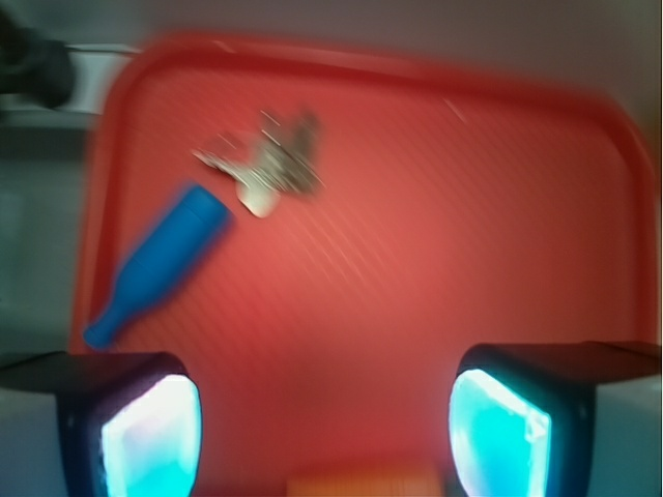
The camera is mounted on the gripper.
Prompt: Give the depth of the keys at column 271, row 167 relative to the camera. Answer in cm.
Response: 24.8 cm.

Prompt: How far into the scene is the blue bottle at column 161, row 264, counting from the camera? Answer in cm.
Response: 21.1 cm.

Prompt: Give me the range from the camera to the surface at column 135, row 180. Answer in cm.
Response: 23.8 cm.

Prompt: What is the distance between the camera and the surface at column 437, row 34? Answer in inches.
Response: 10.4 in.

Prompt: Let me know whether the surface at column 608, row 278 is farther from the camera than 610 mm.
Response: No.

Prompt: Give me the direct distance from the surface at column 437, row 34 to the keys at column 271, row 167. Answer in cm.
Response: 17.4 cm.

